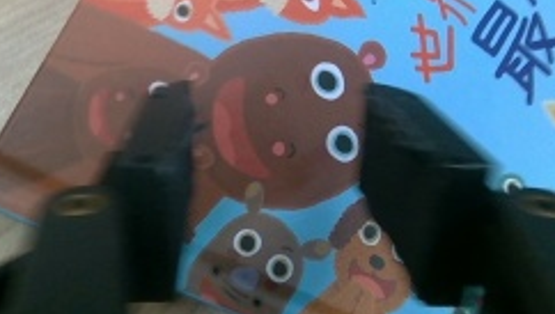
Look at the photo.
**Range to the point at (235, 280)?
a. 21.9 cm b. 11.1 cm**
b. 11.1 cm

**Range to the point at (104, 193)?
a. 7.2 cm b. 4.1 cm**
a. 7.2 cm

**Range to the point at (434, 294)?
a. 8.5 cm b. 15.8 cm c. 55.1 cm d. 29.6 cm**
a. 8.5 cm

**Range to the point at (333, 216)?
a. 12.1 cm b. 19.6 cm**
a. 12.1 cm

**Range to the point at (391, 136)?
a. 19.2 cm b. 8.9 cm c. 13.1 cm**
b. 8.9 cm

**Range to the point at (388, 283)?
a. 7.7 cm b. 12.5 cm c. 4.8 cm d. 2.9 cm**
b. 12.5 cm

